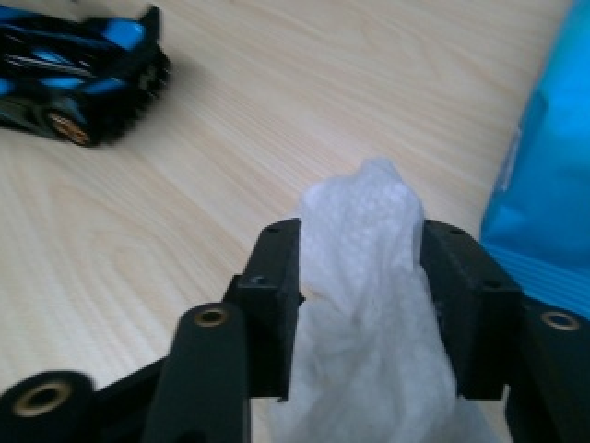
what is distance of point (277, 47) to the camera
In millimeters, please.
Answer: Roughly 225 millimeters
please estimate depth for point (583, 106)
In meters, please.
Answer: Roughly 0.091 meters
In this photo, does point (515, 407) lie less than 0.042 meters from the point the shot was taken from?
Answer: No
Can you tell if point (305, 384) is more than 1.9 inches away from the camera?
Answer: Yes
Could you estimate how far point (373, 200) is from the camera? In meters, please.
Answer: Roughly 0.116 meters
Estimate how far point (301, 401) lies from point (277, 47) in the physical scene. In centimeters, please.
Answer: Roughly 19.1 centimeters
